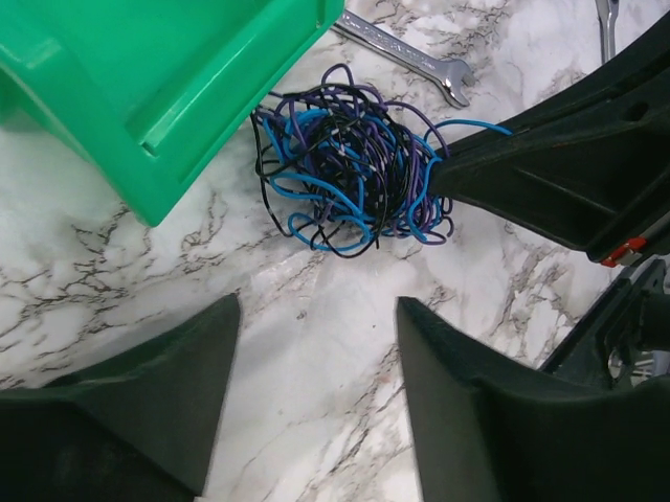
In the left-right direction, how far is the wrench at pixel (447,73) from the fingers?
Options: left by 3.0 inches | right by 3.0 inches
right by 3.0 inches

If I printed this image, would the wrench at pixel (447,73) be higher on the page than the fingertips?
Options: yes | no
yes

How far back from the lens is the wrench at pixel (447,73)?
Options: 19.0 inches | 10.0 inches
10.0 inches

